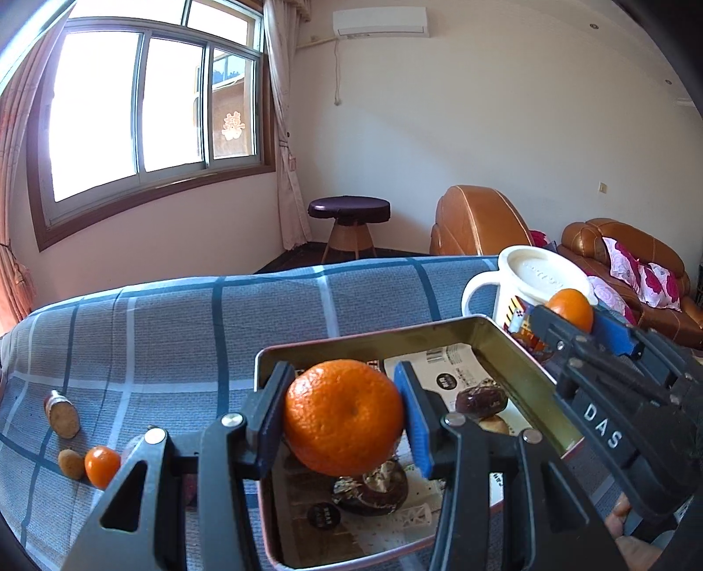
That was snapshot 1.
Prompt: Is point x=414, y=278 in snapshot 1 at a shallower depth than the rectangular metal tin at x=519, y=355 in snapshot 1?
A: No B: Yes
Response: A

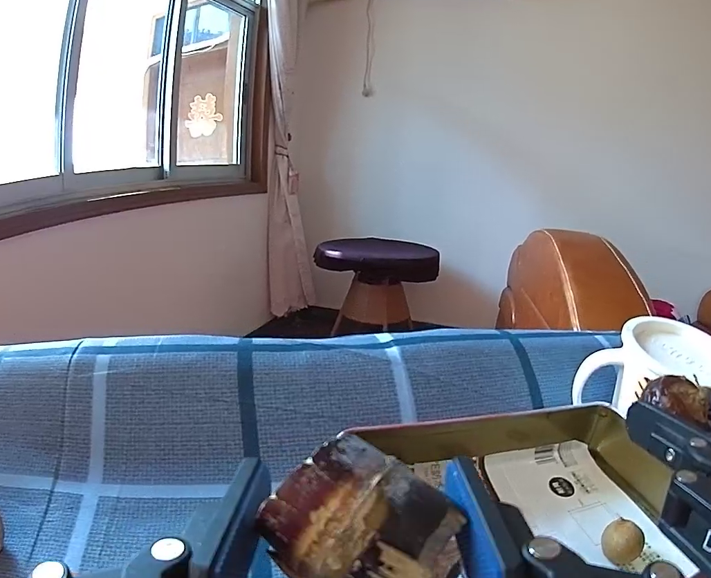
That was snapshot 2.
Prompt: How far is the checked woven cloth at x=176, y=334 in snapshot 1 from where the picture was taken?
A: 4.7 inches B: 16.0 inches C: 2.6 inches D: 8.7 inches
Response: D

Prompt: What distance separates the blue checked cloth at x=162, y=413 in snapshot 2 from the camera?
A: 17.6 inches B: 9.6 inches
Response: B

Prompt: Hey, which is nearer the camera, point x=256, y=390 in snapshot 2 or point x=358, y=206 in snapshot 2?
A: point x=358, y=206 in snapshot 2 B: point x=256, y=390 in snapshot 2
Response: B

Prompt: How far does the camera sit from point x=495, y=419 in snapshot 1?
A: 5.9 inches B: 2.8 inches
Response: A

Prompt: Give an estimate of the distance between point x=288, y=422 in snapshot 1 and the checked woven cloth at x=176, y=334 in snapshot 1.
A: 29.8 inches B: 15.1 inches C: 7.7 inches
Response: C

